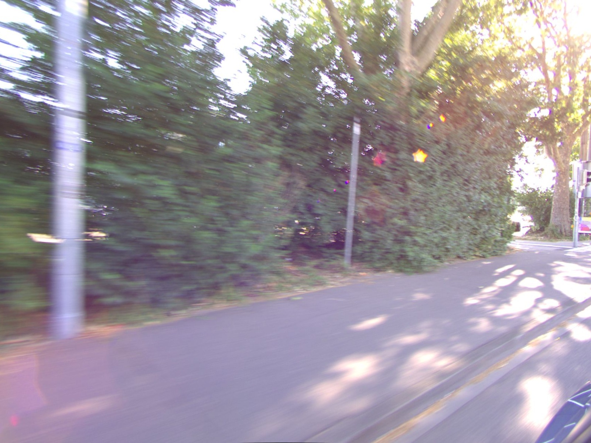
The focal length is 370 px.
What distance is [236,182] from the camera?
509 cm

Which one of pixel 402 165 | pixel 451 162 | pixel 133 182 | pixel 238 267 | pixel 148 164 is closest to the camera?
pixel 133 182

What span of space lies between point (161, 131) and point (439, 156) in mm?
6383

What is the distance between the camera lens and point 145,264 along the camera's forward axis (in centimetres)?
460

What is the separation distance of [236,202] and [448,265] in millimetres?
5589

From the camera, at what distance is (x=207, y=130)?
5348 millimetres

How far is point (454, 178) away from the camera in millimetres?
8492

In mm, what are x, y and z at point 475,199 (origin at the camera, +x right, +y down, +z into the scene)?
(4592, -530, 9502)

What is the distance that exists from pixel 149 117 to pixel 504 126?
378 inches

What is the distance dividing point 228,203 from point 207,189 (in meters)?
0.45

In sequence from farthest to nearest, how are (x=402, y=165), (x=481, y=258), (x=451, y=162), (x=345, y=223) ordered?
(x=481, y=258), (x=451, y=162), (x=402, y=165), (x=345, y=223)

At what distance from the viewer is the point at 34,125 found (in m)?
4.01

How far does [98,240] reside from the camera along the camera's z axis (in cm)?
449

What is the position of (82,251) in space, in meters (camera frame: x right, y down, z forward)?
(-2.64, 0.36, 4.46)

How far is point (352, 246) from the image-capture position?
8225 mm

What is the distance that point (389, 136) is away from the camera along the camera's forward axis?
307 inches

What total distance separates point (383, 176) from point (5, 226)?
6783 mm

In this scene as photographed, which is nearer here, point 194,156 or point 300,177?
point 194,156

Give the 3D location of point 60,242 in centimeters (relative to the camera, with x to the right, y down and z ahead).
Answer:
(-269, 23, 412)

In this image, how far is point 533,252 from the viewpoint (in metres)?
11.6

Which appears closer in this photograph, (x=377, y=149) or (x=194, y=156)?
(x=194, y=156)

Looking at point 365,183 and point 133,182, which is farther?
point 365,183

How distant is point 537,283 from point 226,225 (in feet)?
19.0
